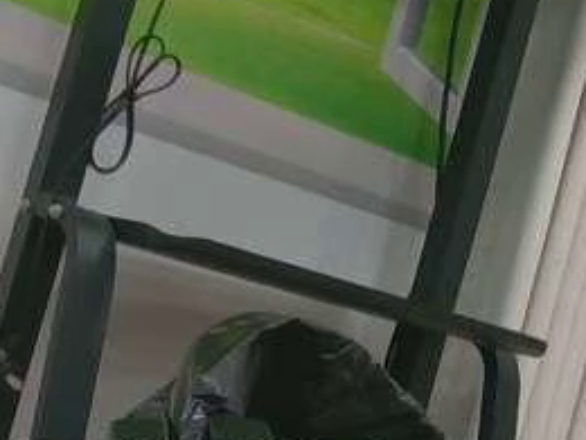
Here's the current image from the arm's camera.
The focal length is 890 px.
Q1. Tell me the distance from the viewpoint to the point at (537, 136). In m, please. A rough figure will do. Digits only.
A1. 1.20

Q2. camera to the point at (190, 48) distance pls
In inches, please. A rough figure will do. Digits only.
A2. 40

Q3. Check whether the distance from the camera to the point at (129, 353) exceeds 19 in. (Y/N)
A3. Y.

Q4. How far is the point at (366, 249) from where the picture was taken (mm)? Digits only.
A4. 1207

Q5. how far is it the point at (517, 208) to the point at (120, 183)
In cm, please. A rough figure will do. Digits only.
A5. 52

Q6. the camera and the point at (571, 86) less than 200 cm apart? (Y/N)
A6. Y.

